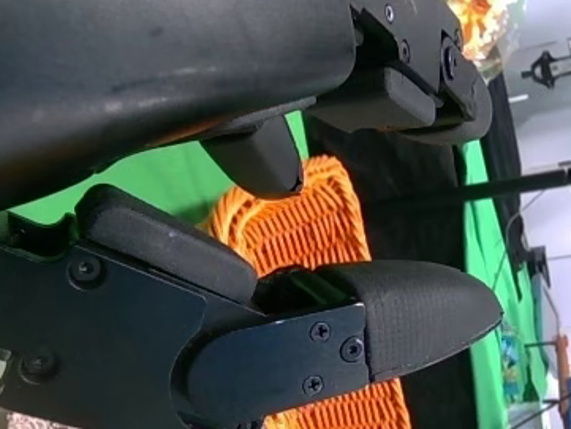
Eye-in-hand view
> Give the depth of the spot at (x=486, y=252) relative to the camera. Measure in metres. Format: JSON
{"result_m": 0.968}
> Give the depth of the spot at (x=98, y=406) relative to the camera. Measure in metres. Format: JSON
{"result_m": 0.074}
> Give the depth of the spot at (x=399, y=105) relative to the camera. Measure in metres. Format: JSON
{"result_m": 0.117}
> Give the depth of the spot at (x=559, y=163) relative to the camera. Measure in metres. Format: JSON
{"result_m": 1.899}
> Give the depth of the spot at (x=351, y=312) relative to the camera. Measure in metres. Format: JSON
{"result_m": 0.082}
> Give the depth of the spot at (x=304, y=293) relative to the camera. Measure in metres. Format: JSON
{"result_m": 0.087}
